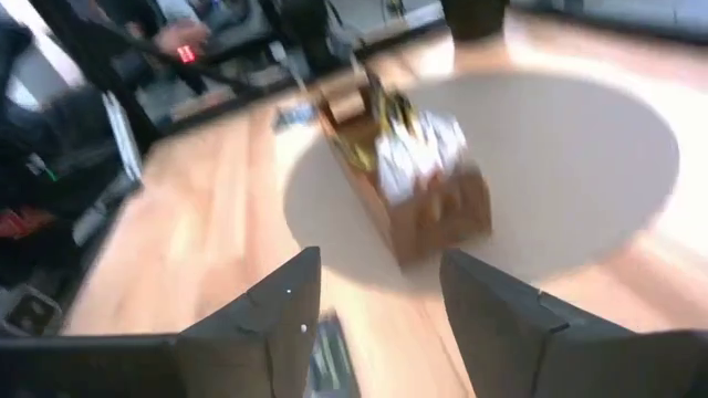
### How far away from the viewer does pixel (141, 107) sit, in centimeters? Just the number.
65.1

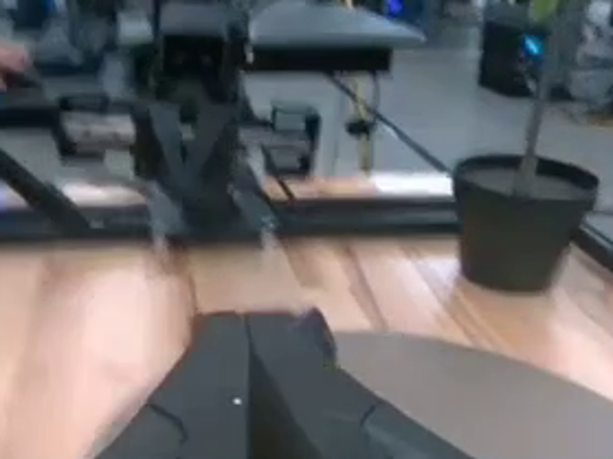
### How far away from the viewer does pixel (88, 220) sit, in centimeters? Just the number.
69.8

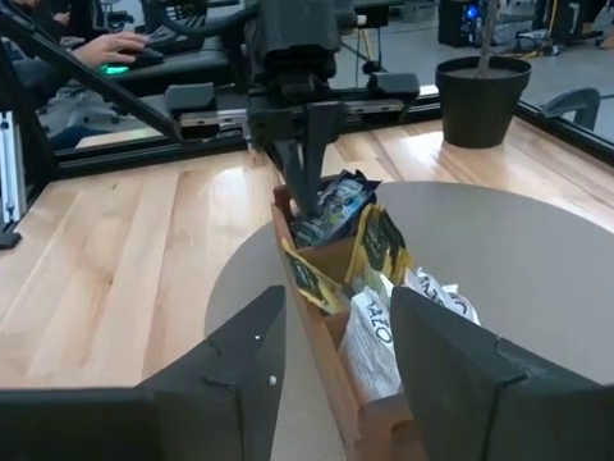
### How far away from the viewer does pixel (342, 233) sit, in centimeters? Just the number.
33.3

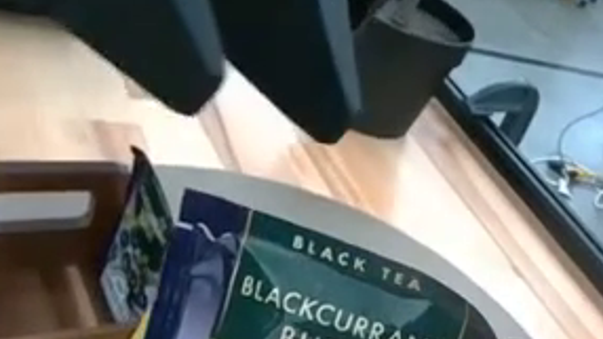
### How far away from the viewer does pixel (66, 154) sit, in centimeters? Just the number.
43.7

